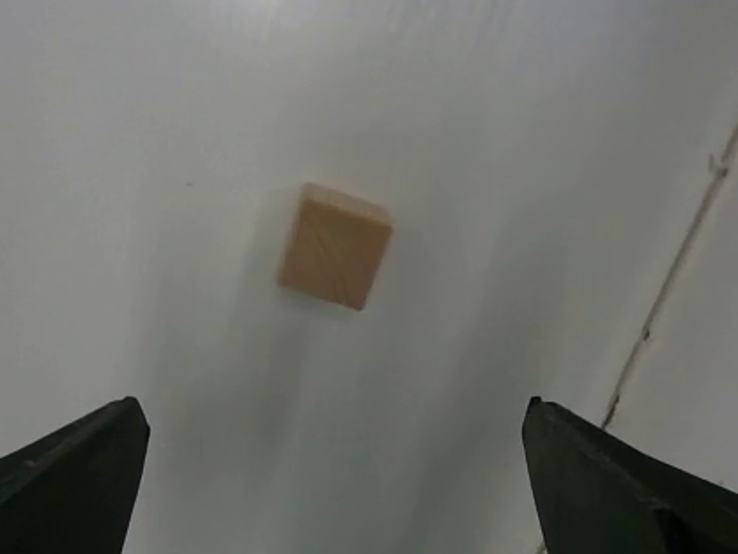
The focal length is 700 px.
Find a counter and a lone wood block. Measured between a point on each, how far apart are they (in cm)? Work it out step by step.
Counter: at (55, 119), depth ≈ 22.4 cm
Lone wood block: at (335, 246), depth ≈ 21.5 cm
Gap in the image plane ≈ 10.1 cm
Depth gap = 22.4 − 21.5 = 0.9 cm
Distance = √(gap in the image plane² + depth gap²) = √(10.1² + 0.9²) = 10.1 cm
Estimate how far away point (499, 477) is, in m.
0.28
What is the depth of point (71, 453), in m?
0.11
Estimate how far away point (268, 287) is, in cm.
24.8
